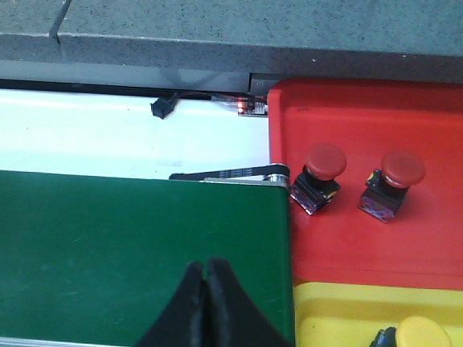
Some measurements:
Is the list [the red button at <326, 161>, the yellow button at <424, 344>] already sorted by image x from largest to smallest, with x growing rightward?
no
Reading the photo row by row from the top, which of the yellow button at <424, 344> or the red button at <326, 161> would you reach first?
the red button
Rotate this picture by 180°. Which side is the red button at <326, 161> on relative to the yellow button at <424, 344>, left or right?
right
